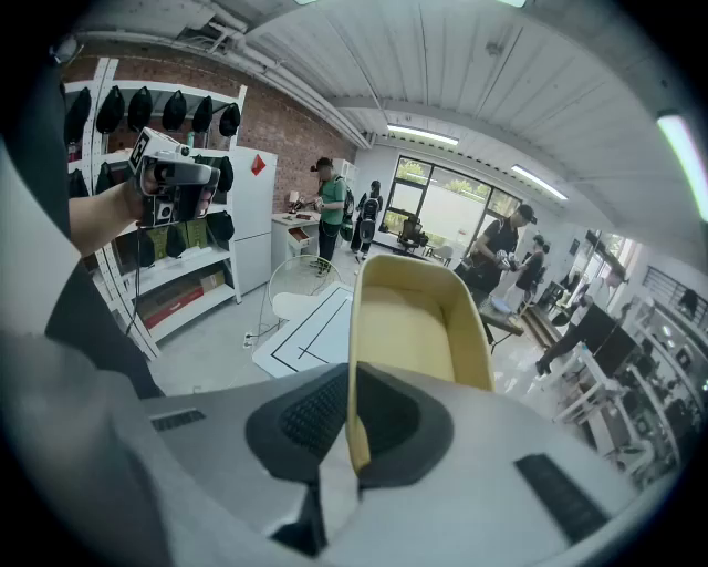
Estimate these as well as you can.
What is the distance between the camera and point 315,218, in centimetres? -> It's roughly 255.2 centimetres from the lens.
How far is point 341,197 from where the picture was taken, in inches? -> Looks like 72.9 inches.
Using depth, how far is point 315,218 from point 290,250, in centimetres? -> Looks like 68.9 centimetres.
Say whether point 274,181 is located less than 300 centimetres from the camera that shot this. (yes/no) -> yes
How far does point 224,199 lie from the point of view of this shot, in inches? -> Estimated at 43.4 inches.
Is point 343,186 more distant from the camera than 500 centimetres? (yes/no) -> no
